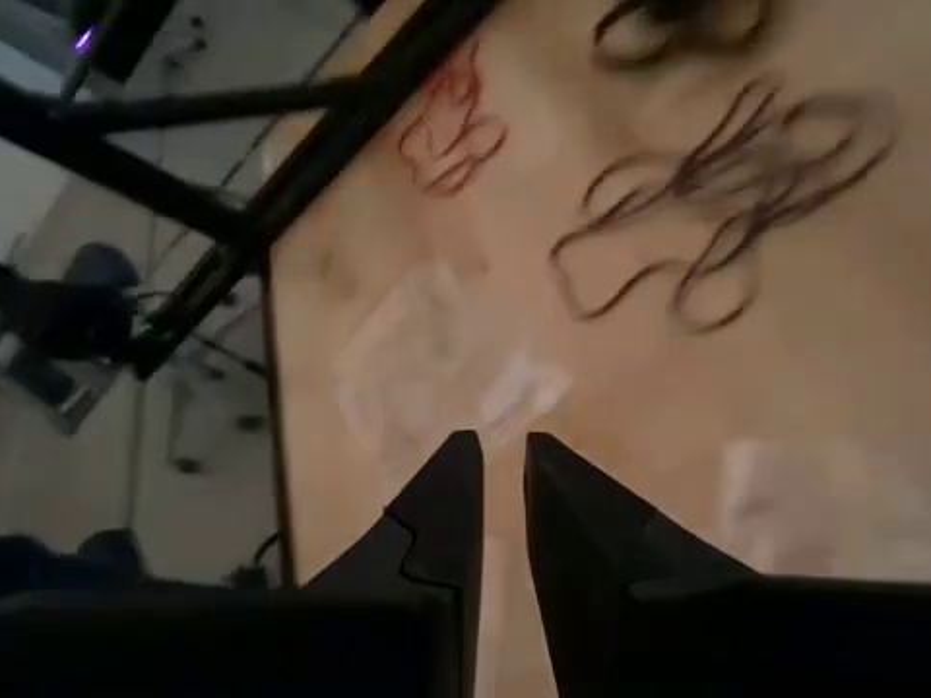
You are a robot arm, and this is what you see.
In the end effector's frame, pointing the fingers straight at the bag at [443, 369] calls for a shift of 0.7 centimeters to the left and 11.2 centimeters down.
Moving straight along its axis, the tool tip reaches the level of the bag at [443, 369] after 31.5 centimeters.
